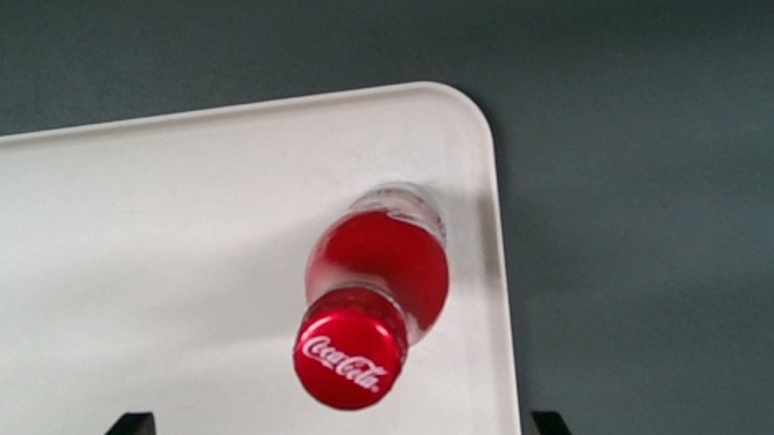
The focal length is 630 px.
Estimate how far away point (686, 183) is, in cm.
31.7
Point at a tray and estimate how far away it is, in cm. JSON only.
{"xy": [49, 282], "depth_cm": 34.4}
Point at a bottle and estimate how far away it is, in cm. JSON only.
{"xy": [354, 359], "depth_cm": 17.8}
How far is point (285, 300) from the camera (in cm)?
33.7
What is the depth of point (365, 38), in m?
0.316
